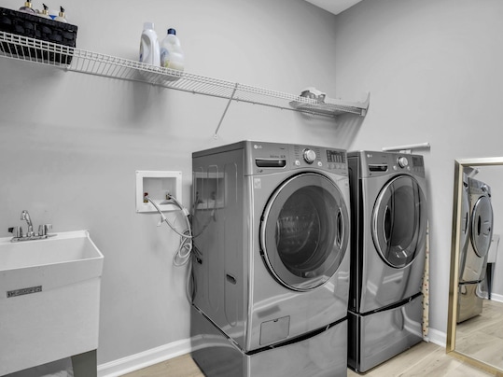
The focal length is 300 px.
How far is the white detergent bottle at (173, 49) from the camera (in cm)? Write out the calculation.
Edges: (171, 27), (173, 69)
Physical span: about 23.8 cm
Span in the image = sqrt((173 - 171)^2 + (69 - 27)^2) = 42 px
Depth = focal length * physical span / span in the image = 300 * 23.8 / 42 = 170.0 cm
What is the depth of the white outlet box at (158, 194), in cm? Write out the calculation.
Edges: (135, 191), (182, 191)
Physical span: about 29.8 cm
Span in the image = 182 - 135 = 47 px
Depth = focal length * physical span / span in the image = 300 * 29.8 / 47 = 190.2 cm
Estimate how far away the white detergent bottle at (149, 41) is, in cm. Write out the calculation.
Edges: (149, 22), (149, 65)
Physical span: about 23.7 cm
Span in the image = 65 - 22 = 43 px
Depth = focal length * physical span / span in the image = 300 * 23.7 / 43 = 165.3 cm
